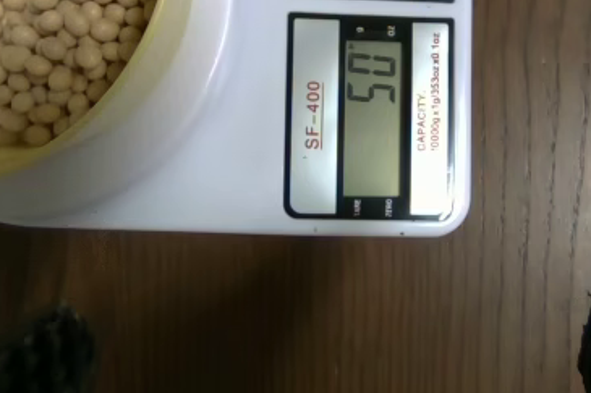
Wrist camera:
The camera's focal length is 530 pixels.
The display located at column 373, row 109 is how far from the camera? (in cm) Estimated at 18 cm.
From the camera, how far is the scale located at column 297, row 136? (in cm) 17 cm.
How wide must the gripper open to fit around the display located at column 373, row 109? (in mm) 18 mm or so.
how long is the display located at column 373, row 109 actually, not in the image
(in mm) I make the display located at column 373, row 109 about 51 mm.
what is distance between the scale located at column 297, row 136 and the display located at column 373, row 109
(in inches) Roughly 1 in.
